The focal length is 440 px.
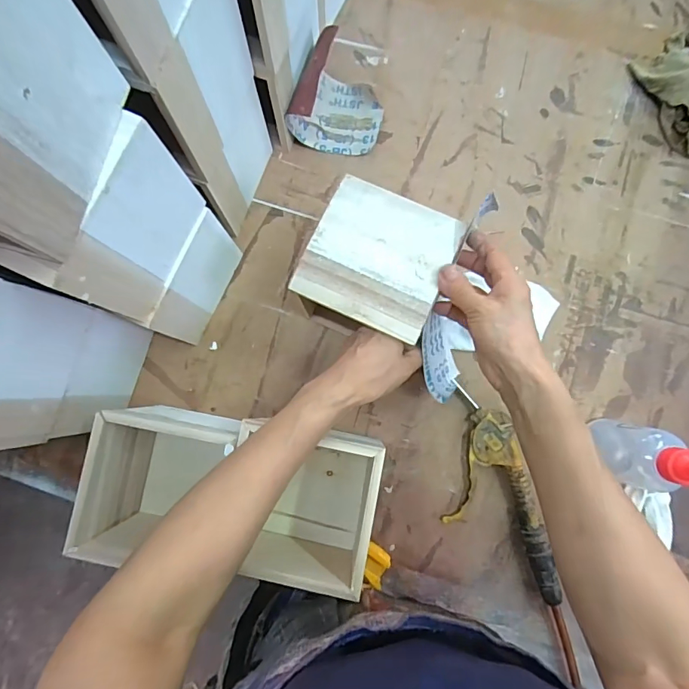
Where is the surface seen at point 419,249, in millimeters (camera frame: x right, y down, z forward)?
(64, -81, 377)

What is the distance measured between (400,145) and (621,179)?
0.848 ft

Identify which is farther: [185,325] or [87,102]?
[185,325]

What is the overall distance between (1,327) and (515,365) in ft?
1.160

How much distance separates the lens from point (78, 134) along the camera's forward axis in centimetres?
23.6

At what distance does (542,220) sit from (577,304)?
10.4cm

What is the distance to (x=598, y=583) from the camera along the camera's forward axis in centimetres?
27.5

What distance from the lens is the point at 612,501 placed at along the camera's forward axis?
284 millimetres

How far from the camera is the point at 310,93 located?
1.459 feet

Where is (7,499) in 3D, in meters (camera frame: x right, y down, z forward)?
(-0.875, 0.402, 1.144)

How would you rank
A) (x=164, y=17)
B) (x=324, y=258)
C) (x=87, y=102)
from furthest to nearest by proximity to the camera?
(x=324, y=258) > (x=164, y=17) > (x=87, y=102)

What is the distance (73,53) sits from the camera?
219mm

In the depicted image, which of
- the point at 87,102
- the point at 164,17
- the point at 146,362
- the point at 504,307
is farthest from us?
the point at 146,362

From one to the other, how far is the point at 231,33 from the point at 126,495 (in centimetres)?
42.1

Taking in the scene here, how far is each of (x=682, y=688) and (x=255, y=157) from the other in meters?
0.538

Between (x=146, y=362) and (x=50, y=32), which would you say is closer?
(x=50, y=32)

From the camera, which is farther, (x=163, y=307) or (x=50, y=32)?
(x=163, y=307)

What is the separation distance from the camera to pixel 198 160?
360 mm

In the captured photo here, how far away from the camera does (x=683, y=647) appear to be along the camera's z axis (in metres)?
0.243

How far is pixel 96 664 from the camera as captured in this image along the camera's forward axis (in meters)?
0.197

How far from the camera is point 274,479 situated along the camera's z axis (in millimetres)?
290

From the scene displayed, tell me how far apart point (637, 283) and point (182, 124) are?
19.21 inches

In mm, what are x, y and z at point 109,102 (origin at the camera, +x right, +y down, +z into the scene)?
(-135, -139, 253)
